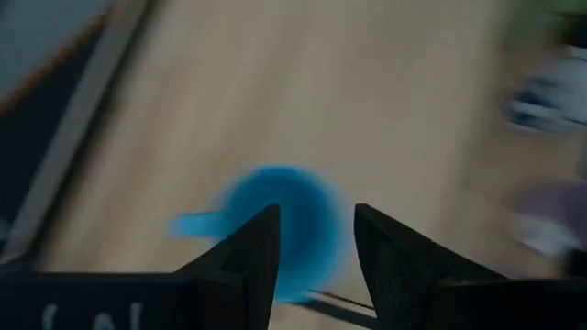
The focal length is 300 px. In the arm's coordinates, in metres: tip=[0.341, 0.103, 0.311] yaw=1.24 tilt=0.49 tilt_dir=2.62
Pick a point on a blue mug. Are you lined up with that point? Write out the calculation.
Blue mug: pixel (286, 186)
Going straight down, the gripper lands at: (298, 214)
Error right in the picture ≈ -0.008 m
Error up in the picture ≈ 0.018 m
Picture right, in the arm's axes = (cos(yaw), sin(yaw)) = (cos(1.24), sin(1.24)) = (0.325, 0.946)
Picture up, in the arm's axes = (-sin(yaw), cos(yaw)) = (-0.946, 0.325)
Move = error right × picture right + error up × picture up = -0.008 × (0.325, 0.946) + 0.018 × (-0.946, 0.325) = (-0.020, -0.002) m
New position = tip + move = (0.341, 0.103) + (-0.020, -0.002) = (0.321, 0.101) m
Distance to move = √((-0.020)² + (-0.002)²) = 0.02010 m
Lined up (within 0.02 m)? 0.02010 ≥ 0.02, so no
